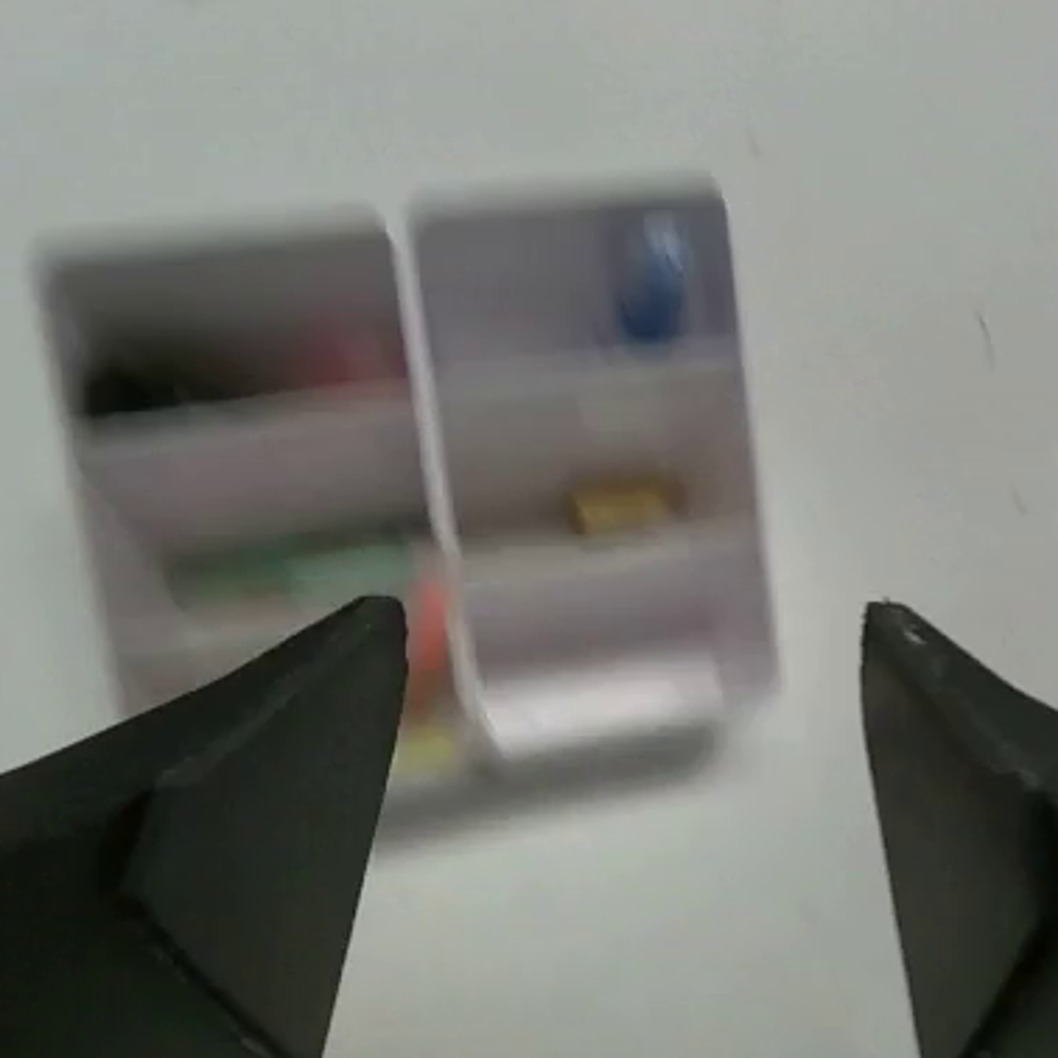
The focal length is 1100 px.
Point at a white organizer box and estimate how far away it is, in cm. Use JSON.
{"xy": [591, 642], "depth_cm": 40.4}
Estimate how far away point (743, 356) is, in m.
0.330
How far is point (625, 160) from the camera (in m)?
0.490
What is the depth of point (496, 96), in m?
0.494
